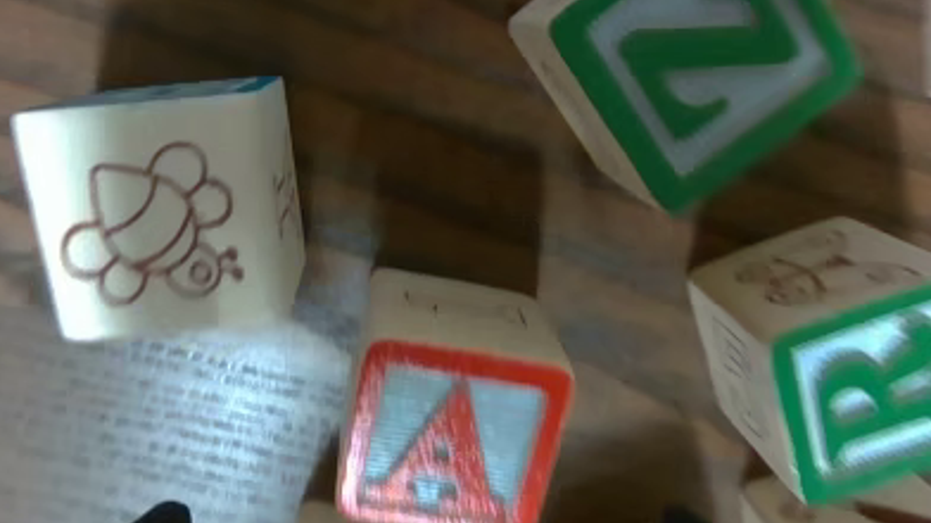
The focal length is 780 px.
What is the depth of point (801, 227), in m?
0.132
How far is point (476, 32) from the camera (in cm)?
12.0
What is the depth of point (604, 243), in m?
0.131
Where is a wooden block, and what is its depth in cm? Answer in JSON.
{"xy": [464, 372], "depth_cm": 10.4}
